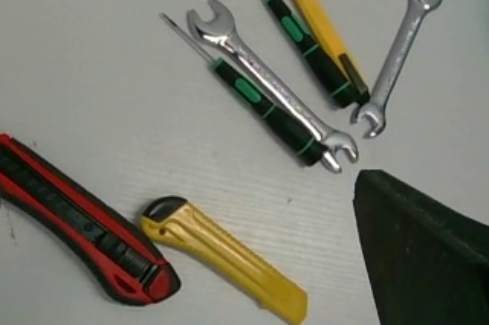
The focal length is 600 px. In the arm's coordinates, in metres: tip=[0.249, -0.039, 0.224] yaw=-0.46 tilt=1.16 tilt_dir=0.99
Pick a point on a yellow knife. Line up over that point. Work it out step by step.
Yellow knife: at (171, 222)
Going straight down, the gripper lands at: (87, 234)
Offset right in the picture ≈ 0.050 m
Offset up in the picture ≈ 0.009 m
Picture right, in the arm's axes = (cos(yaw), sin(yaw)) = (cos(-0.46), sin(-0.46)) = (0.896, -0.444)
Picture up, in the arm's axes = (-sin(yaw), cos(yaw)) = (0.444, 0.896)
Move = offset right · picture right + offset up · picture up = 0.050 · (0.896, -0.444) + 0.009 · (0.444, 0.896) = (0.049, -0.014) m
Target = tip + move = (0.249, -0.039) + (0.049, -0.014) = (0.298, -0.053) m
Distance to move = √(0.049² + (-0.014)²) = 0.051 m
Lined up already (within 0.02 m)? 0.051 ≥ 0.02, so no
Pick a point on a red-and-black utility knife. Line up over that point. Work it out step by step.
Red-and-black utility knife: at (127, 264)
Going straight down, the gripper lands at: (87, 234)
Offset right in the picture ≈ 0.024 m
Offset up in the picture ≈ -0.016 m
Picture right, in the arm's axes = (cos(yaw), sin(yaw)) = (cos(-0.46), sin(-0.46)) = (0.896, -0.444)
Picture up, in the arm's axes = (-sin(yaw), cos(yaw)) = (0.444, 0.896)
Move = offset right · picture right + offset up · picture up = 0.024 · (0.896, -0.444) + (-0.016) · (0.444, 0.896) = (0.014, -0.025) m
Target = tip + move = (0.249, -0.039) + (0.014, -0.025) = (0.263, -0.064) m
Distance to move = √(0.014² + (-0.025)²) = 0.029 m
Lined up already (within 0.02 m)? 0.029 ≥ 0.02, so no
